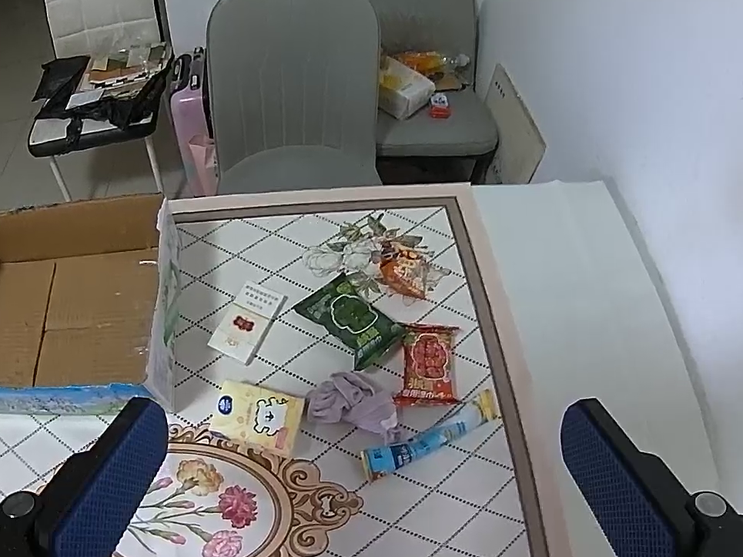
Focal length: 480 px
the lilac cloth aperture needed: 5.8 centimeters
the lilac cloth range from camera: 50.8 centimeters
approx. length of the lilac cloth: 9.7 centimeters
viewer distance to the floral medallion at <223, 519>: 45.5 centimeters
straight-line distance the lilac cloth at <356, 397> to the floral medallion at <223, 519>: 20.7 centimeters
